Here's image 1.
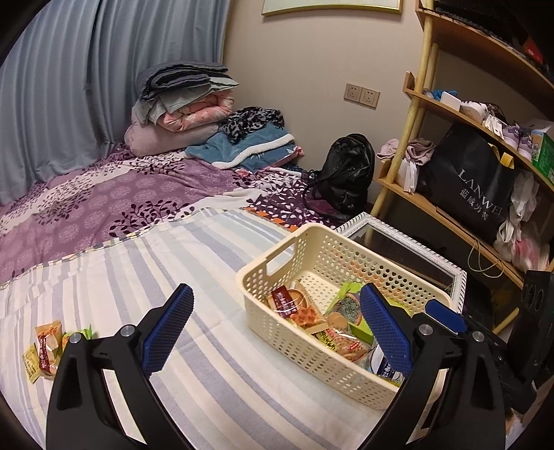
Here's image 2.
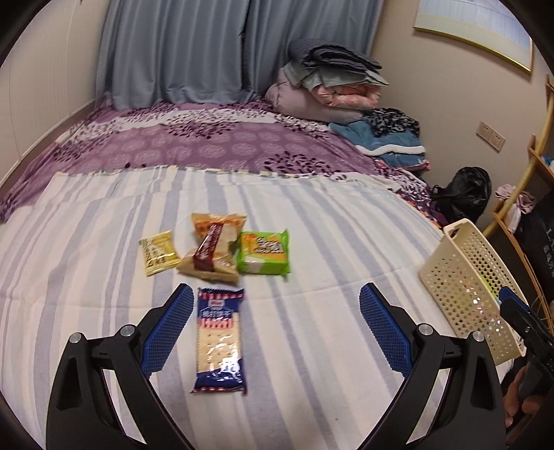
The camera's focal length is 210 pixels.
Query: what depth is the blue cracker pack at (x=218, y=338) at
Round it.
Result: around 0.19 meters
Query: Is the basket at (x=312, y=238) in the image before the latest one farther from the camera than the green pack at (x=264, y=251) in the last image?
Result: yes
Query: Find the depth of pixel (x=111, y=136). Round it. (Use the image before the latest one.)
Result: around 0.93 meters
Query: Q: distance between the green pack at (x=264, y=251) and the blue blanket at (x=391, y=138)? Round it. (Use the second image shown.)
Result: around 1.10 meters
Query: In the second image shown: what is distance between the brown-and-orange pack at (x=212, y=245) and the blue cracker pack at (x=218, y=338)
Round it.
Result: around 0.11 meters
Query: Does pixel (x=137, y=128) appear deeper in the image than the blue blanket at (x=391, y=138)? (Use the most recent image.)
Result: no
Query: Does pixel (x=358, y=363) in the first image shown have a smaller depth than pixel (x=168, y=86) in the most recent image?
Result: yes
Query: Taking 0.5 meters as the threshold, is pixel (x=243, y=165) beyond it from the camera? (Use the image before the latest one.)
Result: yes
